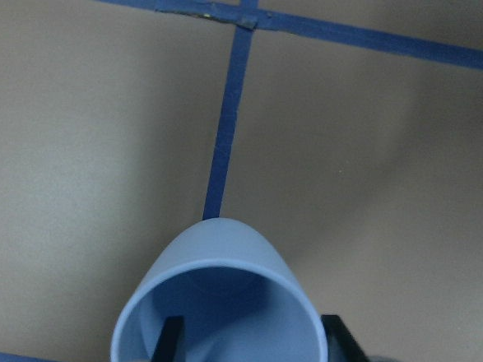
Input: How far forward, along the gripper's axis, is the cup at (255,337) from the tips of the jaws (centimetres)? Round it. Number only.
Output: 3
